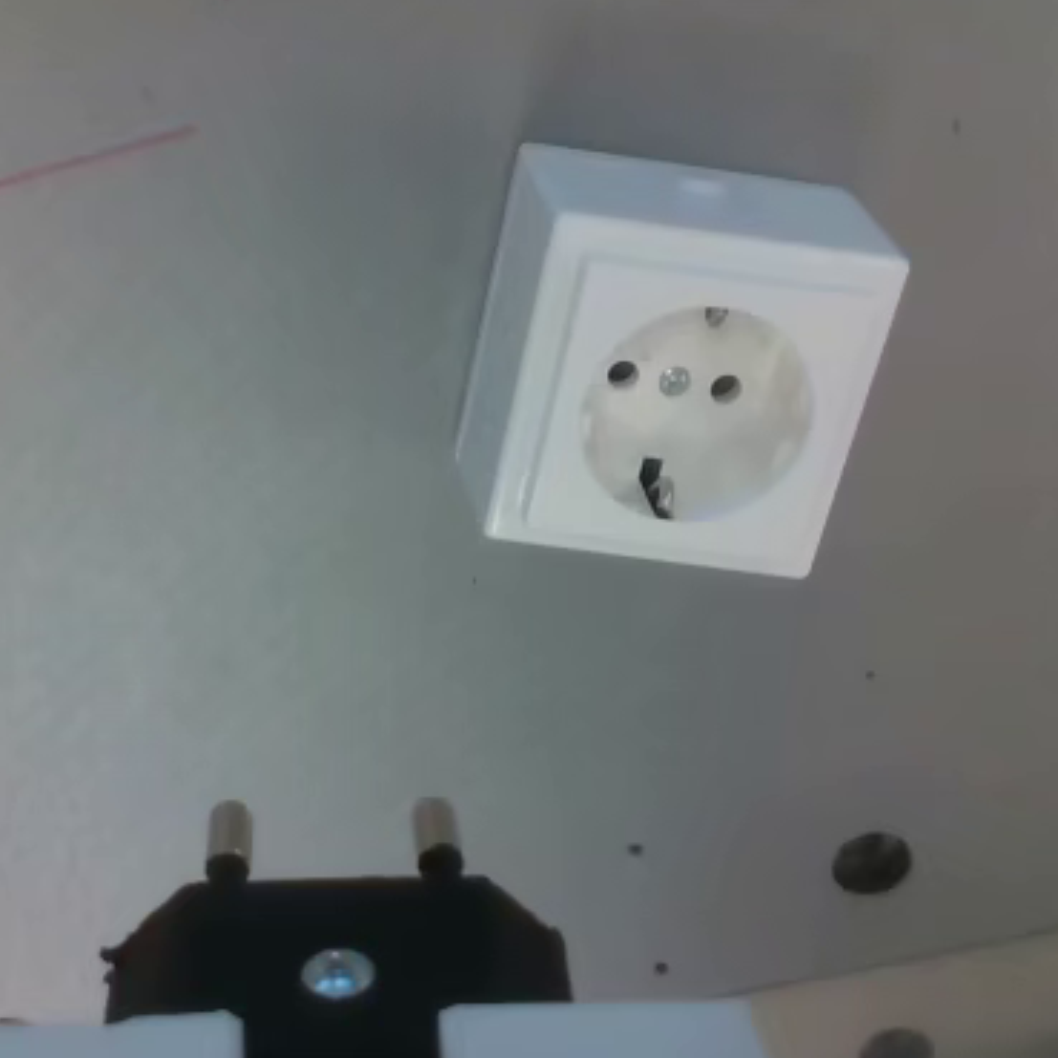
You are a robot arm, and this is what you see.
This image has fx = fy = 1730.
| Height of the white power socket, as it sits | 5 cm. |
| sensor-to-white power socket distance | 31 cm. |
